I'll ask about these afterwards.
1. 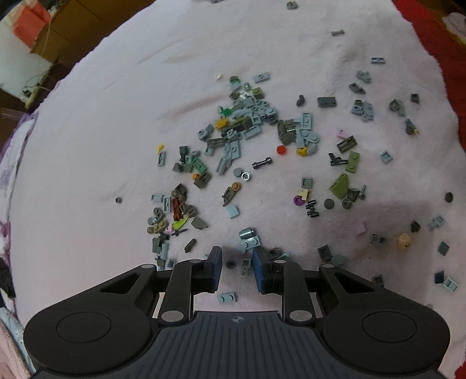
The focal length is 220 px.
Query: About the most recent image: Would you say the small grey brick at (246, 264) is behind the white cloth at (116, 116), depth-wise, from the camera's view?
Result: no
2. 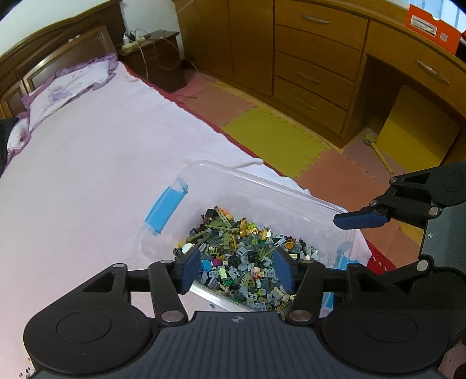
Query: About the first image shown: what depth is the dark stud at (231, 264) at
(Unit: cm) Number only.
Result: 17
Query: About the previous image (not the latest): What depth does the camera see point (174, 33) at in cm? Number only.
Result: 30
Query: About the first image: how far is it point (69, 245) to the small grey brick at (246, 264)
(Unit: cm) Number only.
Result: 33
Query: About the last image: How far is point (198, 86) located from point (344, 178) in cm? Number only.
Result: 137
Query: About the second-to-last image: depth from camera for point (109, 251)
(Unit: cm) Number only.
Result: 23
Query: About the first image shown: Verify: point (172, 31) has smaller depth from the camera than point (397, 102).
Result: no
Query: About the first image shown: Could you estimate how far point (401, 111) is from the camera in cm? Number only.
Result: 14
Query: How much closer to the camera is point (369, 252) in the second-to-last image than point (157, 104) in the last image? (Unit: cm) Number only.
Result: 63
